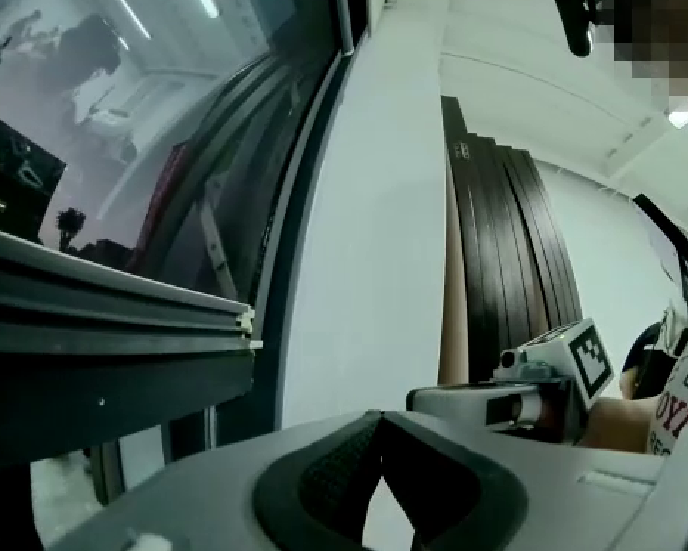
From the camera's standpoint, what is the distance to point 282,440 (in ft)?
0.225

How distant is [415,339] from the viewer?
1.059ft

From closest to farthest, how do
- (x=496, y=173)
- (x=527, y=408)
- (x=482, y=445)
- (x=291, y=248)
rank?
(x=482, y=445) → (x=527, y=408) → (x=291, y=248) → (x=496, y=173)

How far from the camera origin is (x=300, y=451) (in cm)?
6.1

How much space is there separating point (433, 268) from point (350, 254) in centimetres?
14.0

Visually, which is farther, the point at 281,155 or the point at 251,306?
the point at 281,155

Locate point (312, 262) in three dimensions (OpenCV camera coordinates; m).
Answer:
(-0.054, -0.023, 0.386)

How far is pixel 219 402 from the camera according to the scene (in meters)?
0.243

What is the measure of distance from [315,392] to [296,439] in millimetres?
282

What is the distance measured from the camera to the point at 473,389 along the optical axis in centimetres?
13.5

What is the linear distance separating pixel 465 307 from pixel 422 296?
0.356 feet

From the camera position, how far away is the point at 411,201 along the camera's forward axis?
39.0 cm

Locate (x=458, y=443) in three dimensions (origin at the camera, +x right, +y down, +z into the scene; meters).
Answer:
(0.038, 0.058, 0.057)

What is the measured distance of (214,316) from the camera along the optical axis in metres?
0.239

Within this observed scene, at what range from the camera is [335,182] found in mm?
426

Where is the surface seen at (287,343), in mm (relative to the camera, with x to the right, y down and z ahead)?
(-93, 107, 344)

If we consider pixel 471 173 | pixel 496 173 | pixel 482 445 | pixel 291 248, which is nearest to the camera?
pixel 482 445

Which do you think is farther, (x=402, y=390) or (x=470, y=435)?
(x=402, y=390)

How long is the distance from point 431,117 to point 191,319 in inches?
23.28

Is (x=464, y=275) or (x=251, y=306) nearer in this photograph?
(x=251, y=306)

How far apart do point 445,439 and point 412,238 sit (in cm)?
34.1

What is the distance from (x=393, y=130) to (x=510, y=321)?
0.509 m

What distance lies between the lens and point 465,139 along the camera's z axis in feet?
1.558
